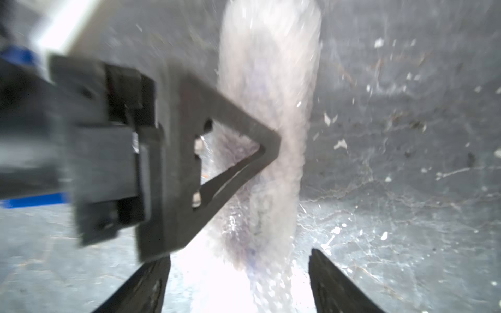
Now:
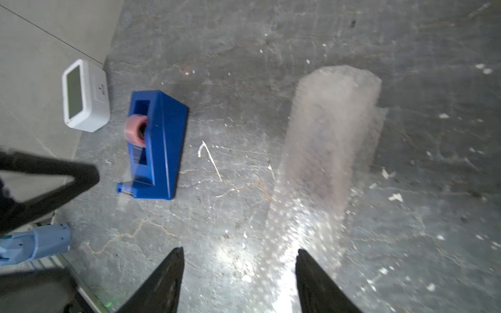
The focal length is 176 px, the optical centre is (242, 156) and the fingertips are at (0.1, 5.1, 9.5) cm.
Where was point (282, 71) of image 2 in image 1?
[202, 14]
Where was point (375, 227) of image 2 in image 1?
[323, 183]
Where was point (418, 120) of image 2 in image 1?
[354, 53]
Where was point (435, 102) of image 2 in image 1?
[369, 30]
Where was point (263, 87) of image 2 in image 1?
[183, 40]
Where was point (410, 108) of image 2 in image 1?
[344, 40]
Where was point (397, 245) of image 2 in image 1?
[347, 199]
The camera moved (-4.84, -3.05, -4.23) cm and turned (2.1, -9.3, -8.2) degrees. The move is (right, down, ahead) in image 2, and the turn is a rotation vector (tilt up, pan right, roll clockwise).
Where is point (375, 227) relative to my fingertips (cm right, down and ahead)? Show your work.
In image 1: (323, 183)
Lens distortion: small, but non-square pixels can throw off triangulation
Depth by eye ≈ 19.0 cm
Right of the camera ≈ 14.5 cm
Down from the camera ≈ 7.2 cm
From the fingertips = (right, down, depth) - fingertips = (14.5, 7.2, 19.0) - (0.1, 5.1, 9.5) = (14.4, 2.1, 9.5) cm
If I closed now, would that point be between the fingertips? no
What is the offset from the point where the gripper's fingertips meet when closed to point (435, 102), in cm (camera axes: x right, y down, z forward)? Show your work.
In image 1: (369, 30)
Lens distortion: small
With the camera's turn undone = (369, 30) rotated by (-2.1, 9.3, 8.2) degrees = (434, 45)
Disparity in y = 45 - 102 = -57 px
Pixels from centre = 45 - 156 = -111 px
Depth = (focal length × move down - pixels from centre × move ahead) / disparity = (176 × (-3.05) - (-111) × (-4.23)) / (-57) = (-536.8 - 469.53) / (-57) = -1006.33 / (-57) = 17.7 cm
Right of the camera ≈ 19.6 cm
Down from the camera ≈ -5.1 cm
From the fingertips = (right, down, depth) - fingertips = (19.6, -5.1, 17.7) - (0.1, 5.1, 9.5) = (19.5, -10.2, 8.2) cm
If I closed now, would that point be between the fingertips? no
